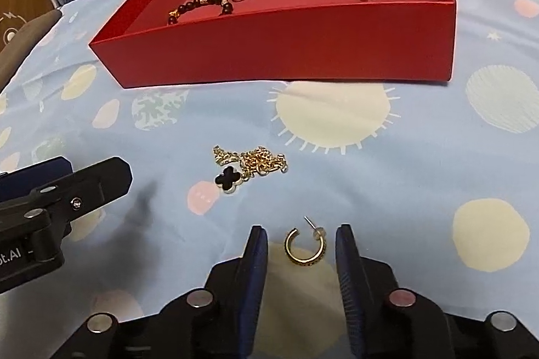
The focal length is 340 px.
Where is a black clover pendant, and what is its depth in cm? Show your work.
Pixel: (254, 166)
Endpoints: (222, 169), (287, 169)
Size in the image = 287 - 222 = 65 px
Actual size ≈ 3.4 cm
Depth = focal length * actual size / size in the image = 340 * 3.4 / 65 = 17.8 cm
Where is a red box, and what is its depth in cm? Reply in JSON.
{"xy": [289, 49], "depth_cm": 17.5}
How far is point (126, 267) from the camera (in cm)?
15.2
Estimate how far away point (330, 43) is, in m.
0.17
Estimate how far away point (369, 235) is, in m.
0.14
